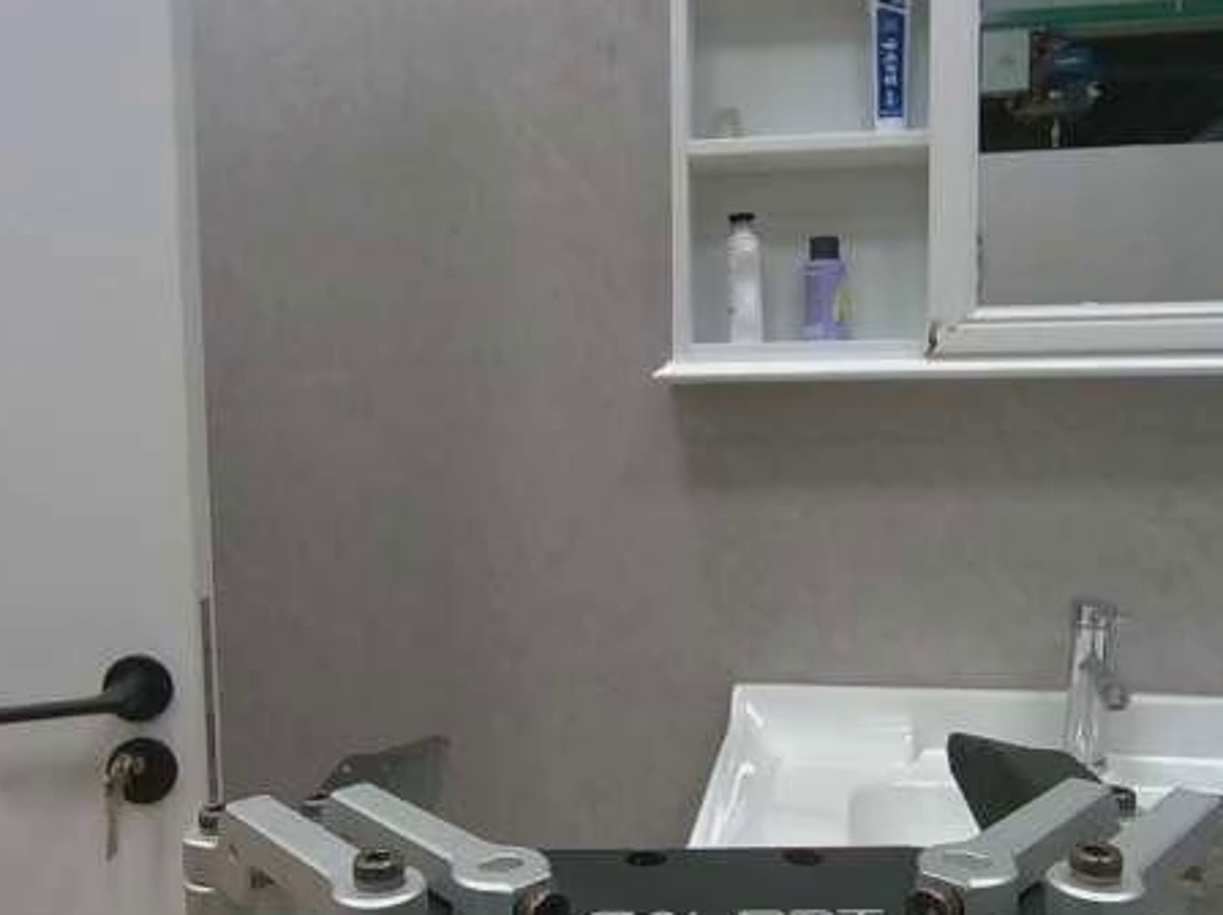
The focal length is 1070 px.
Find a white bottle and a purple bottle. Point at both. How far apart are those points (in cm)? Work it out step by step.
White bottle: pixel (739, 249), depth ≈ 121.0 cm
Purple bottle: pixel (823, 276), depth ≈ 121.2 cm
Offset in the image plane ≈ 10.1 cm
Depth offset = 121.2 - 121.0 = 0.2 cm
Straight-line distance = √(offset in the image plane² + depth offset²) = √(10.1² + 0.2²) = 10.1 cm
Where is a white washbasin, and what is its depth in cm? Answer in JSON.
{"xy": [823, 766], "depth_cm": 122.0}
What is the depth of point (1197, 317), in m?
1.089
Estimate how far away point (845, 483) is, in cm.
128.1
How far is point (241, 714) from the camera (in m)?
1.448
